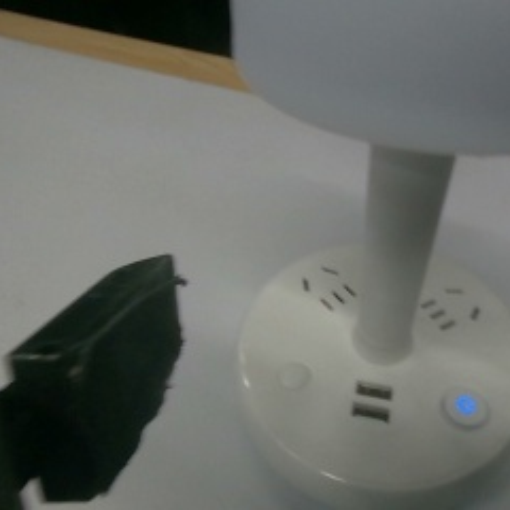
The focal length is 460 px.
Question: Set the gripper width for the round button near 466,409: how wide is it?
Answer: About 16 mm.

